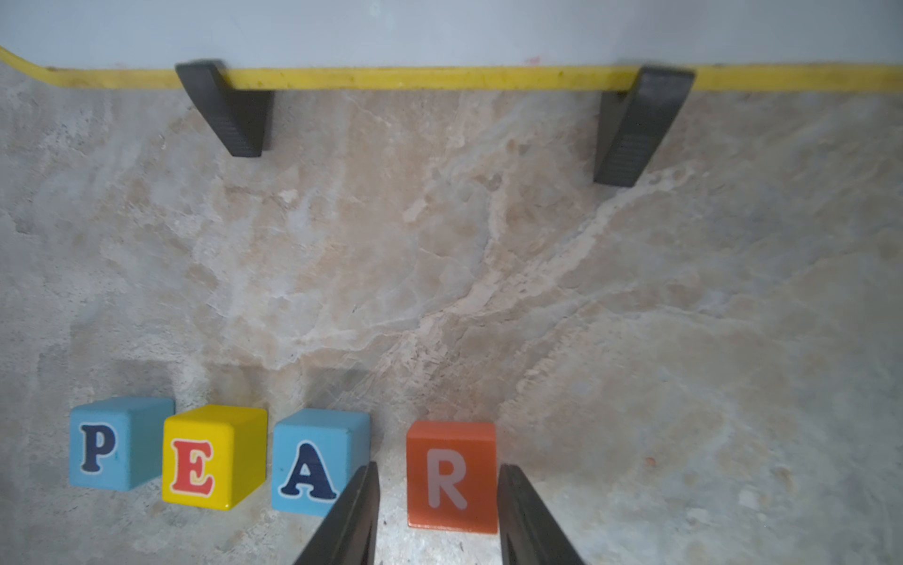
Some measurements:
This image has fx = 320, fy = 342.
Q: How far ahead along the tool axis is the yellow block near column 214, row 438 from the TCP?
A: roughly 19 mm
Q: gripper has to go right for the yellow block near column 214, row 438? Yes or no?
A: no
